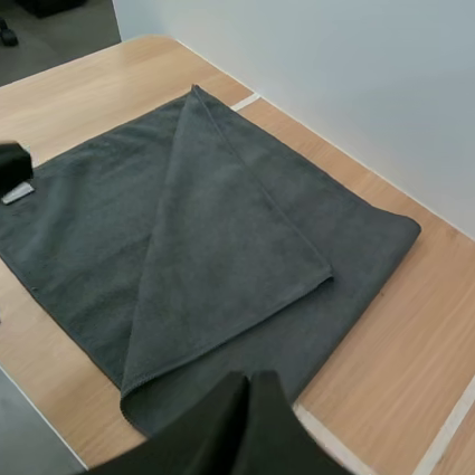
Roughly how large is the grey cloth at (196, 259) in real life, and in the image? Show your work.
Actual size ≈ 33.3 cm
Edges: (83, 348), (315, 166)
Size in pixels = sqrt((315 - 83)^2 + (348 - 166)^2) = 295 px
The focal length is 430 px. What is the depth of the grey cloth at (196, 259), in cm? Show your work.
Depth = focal length * actual size / size in pixels = 430 * 33.3 / 295 = 48.5 cm
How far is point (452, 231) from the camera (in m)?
0.525
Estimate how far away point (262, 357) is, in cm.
39.8
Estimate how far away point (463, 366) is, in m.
0.425
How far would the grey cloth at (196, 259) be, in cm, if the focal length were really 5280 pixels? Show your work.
Depth = focal length * actual size / size in pixels = 5280 * 33.3 / 295 = 596.0 cm
